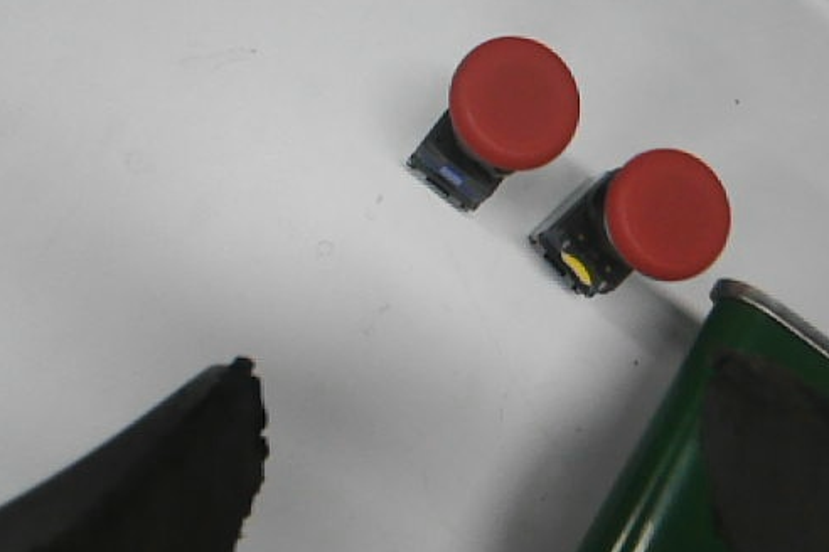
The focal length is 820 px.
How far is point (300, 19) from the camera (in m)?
0.299
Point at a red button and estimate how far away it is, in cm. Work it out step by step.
Location: (516, 105)
Edge pixels: (514, 37), (514, 169)
Span in pixels = 169 - 37 = 132 px
True span ≈ 3.9 cm
Depth = focal length · true span / span in pixels = 820 · 3.9 / 132 = 24.2 cm
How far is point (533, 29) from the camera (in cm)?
32.0
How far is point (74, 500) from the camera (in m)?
0.079
